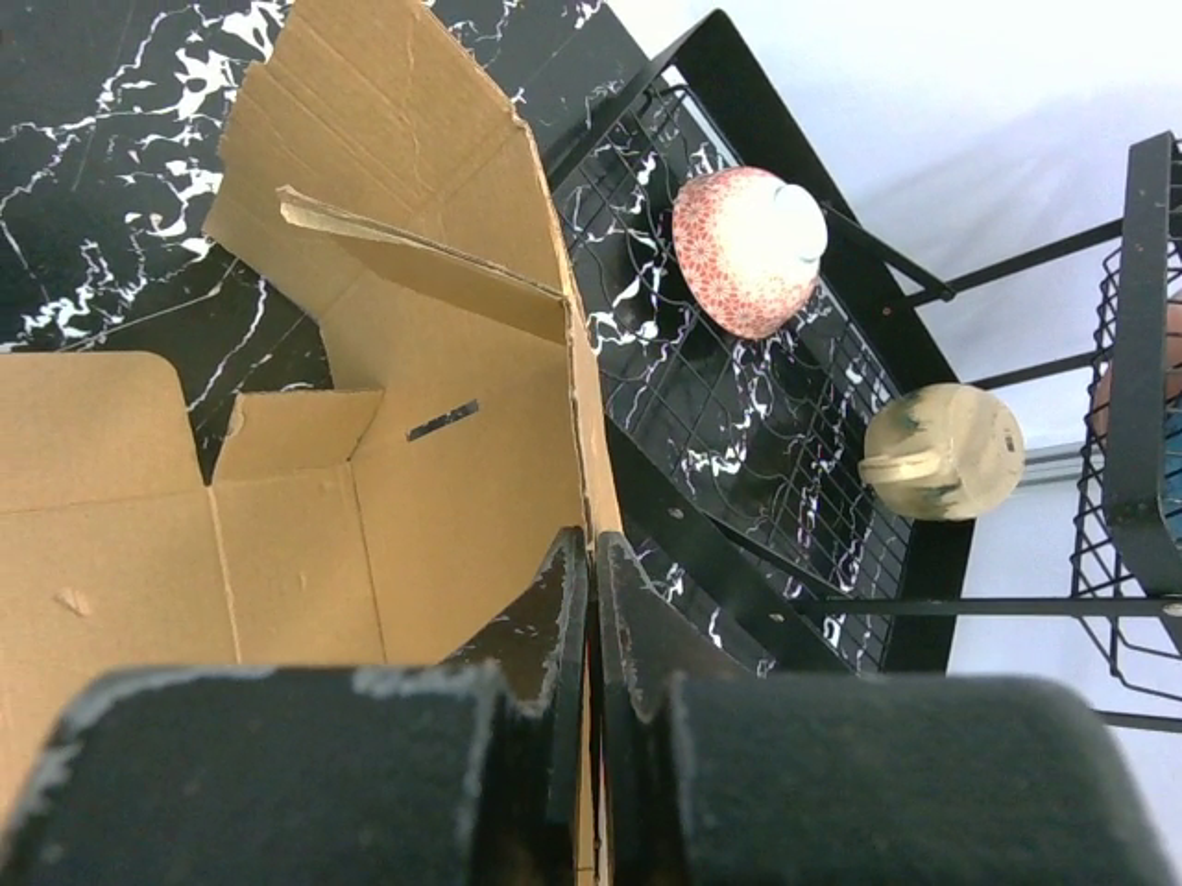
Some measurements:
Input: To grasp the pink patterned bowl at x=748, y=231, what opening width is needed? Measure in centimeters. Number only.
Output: 9.4
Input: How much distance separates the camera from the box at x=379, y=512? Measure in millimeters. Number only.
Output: 301
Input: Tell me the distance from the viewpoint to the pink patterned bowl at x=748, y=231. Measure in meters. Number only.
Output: 0.438
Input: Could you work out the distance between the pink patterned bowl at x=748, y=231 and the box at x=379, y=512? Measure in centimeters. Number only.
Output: 27.8
